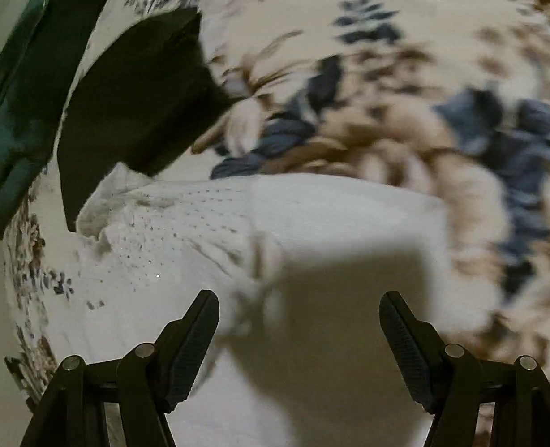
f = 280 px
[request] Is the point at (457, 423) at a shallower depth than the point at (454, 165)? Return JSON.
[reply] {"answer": true}
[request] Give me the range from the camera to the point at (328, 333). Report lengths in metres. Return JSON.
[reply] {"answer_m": 0.171}
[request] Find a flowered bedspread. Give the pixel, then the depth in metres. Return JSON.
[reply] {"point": [457, 106], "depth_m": 0.150}
